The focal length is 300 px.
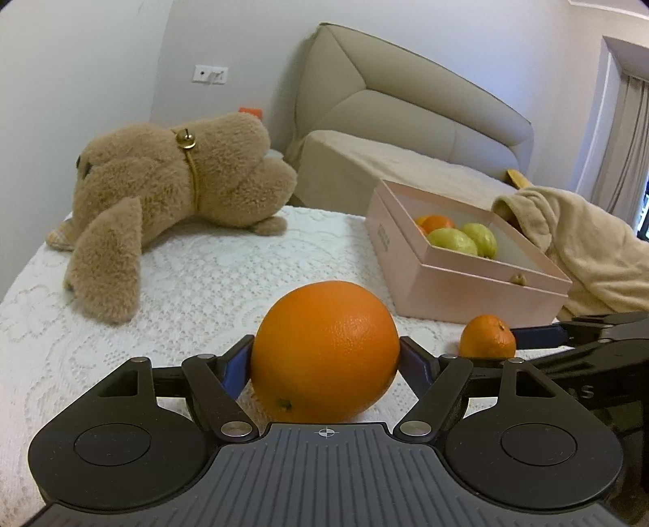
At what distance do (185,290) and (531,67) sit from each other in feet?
8.861

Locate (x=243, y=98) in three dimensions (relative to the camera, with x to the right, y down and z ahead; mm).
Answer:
(-416, -853, 1321)

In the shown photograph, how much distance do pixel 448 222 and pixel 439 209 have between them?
57 millimetres

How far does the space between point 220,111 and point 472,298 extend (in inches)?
59.38

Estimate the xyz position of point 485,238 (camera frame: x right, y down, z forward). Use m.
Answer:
(0.199, -0.037, 0.340)

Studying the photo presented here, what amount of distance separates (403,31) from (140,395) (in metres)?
1.893

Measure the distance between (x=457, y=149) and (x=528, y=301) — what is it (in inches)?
65.56

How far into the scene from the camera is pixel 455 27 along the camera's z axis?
1306 mm

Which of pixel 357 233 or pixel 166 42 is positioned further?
pixel 166 42

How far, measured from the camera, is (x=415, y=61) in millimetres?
1293

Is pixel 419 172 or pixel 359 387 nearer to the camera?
pixel 359 387

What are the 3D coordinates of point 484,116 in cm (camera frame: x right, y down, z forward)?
(101.4, -96.3, 157.0)

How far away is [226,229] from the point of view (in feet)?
0.995

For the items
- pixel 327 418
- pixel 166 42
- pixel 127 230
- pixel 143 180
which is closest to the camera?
pixel 327 418

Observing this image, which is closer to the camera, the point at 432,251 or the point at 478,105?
the point at 432,251

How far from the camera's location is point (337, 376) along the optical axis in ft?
0.347

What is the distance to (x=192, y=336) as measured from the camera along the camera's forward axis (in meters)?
0.174

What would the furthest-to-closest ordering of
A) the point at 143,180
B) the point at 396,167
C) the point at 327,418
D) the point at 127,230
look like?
the point at 396,167
the point at 143,180
the point at 127,230
the point at 327,418

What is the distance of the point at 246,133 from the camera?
9.75 inches

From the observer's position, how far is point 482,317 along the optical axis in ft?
0.682

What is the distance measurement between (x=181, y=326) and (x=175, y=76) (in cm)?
151.7

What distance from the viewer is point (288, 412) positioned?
109 mm

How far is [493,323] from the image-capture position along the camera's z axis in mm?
200
